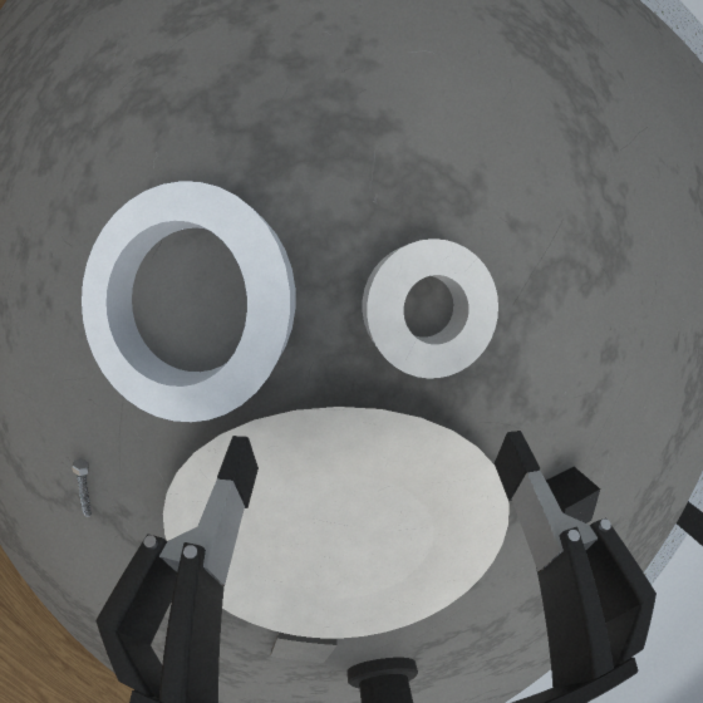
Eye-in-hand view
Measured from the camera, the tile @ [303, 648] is 9 in away.
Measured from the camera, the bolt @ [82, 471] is 6 in away.
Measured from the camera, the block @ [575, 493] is 7 in away.
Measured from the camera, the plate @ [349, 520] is 7 in away.
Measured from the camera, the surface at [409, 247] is 5 in away.
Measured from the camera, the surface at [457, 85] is 5 in away.
